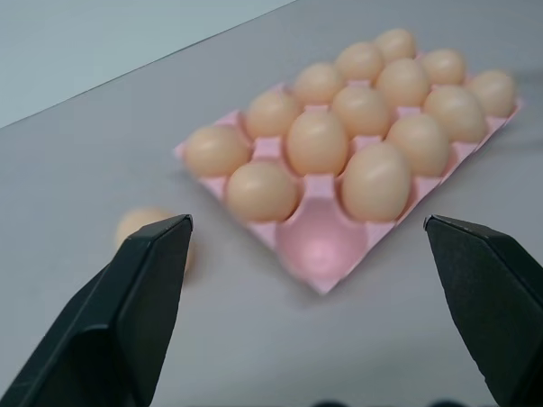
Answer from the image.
What's the distance from my viewpoint to the spot at pixel column 513, row 292? Roughly is fine.
The spot at pixel column 513, row 292 is at a depth of 7 cm.
How far from the camera would you say the spot at pixel column 266, row 37 is? Roughly is fine.
The range from the camera to the spot at pixel column 266, row 37 is 37 cm.
How far off is the spot at pixel column 278, row 16 from whoever took this picture? Roughly is fine.
In this image, the depth of the spot at pixel column 278, row 16 is roughly 40 cm.
What is the distance between the spot at pixel column 352, row 213 and the spot at pixel column 278, row 16, measured point to point? Roughly is fine.
The vector from the spot at pixel column 352, row 213 to the spot at pixel column 278, row 16 has a length of 30 cm.
distance from camera to the spot at pixel column 155, row 239? Roughly is fine.
Seen from the camera, the spot at pixel column 155, row 239 lies at a depth of 8 cm.
Need depth of the spot at pixel column 352, row 213 from the camera. Roughly is fine.
Measured from the camera, the spot at pixel column 352, row 213 is 20 cm away.
